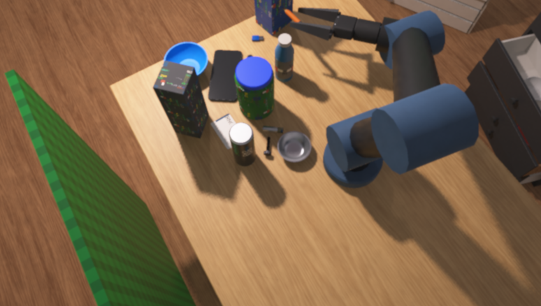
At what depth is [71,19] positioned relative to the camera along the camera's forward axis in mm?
2307

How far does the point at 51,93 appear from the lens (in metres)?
2.121

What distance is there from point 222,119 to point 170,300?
58.5 cm

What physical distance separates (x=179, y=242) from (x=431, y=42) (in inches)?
51.31

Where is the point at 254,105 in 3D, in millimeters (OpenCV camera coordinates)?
(-38, -111, 1001)

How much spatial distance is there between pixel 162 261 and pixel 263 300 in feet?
2.278

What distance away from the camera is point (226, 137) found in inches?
41.51

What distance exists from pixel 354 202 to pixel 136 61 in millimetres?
1605

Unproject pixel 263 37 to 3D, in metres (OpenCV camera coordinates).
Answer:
(-0.020, -0.316, 1.167)

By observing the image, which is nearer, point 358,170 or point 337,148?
point 337,148

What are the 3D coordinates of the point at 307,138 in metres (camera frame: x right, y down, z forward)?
(0.089, -0.034, 1.023)

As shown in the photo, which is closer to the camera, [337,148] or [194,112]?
[337,148]

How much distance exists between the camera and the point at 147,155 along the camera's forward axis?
3.411 feet

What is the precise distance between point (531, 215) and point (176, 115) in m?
0.827

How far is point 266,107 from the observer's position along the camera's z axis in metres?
1.024

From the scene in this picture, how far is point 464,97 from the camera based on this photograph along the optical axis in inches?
23.88

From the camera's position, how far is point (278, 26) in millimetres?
1164

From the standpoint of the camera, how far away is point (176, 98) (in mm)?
884

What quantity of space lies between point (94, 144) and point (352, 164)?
4.961ft

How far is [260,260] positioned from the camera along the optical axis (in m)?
0.937
